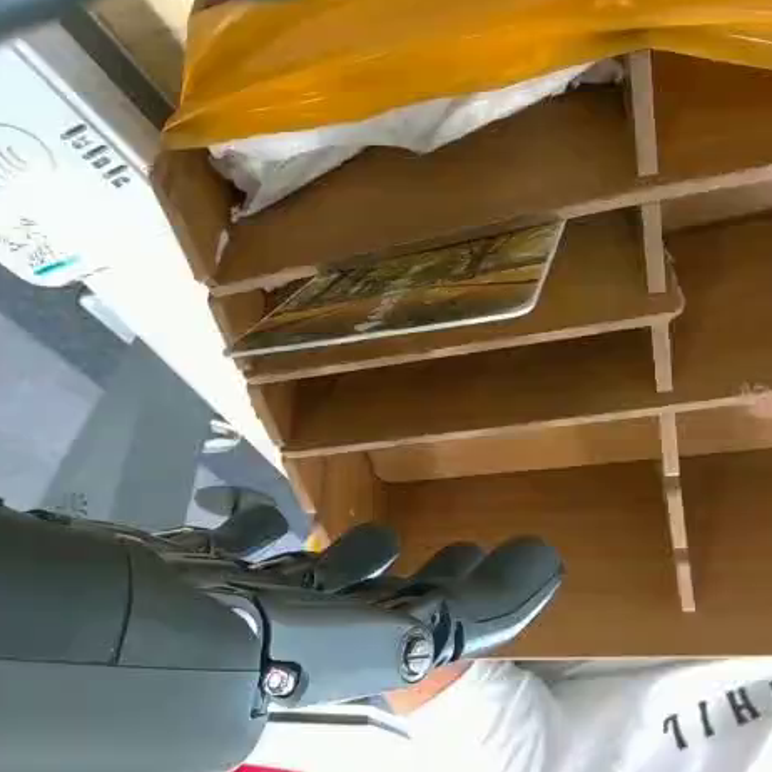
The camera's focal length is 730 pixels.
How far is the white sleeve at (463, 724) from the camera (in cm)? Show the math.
Real size ≈ 15.2 cm
Opposite edges: (408, 724), (565, 724)
Size in the image = 565 - 408 = 157 px
Depth = focal length × real size / size in the image = 730 × 15.2 / 157 = 70.7 cm
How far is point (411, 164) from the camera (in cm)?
17.1
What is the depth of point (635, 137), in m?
0.143
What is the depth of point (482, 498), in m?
0.250
